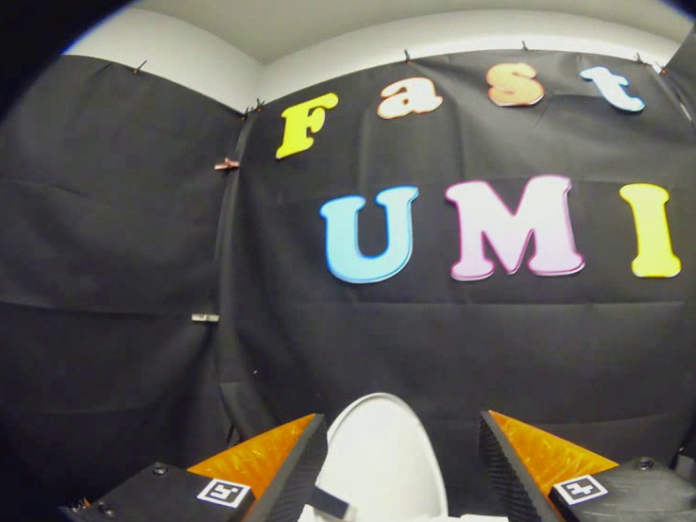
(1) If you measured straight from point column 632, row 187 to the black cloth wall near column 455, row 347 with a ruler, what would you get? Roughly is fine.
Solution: ~29 inches
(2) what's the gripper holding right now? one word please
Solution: nothing
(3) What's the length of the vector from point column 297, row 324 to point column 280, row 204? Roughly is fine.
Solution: I get 20 inches.
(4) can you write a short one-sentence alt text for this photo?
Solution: an open gripper in front of black cloth with colorful letters spelling "fast umi".
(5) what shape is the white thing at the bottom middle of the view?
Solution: a rounded oval
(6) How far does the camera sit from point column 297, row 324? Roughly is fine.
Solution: 39 inches or so.
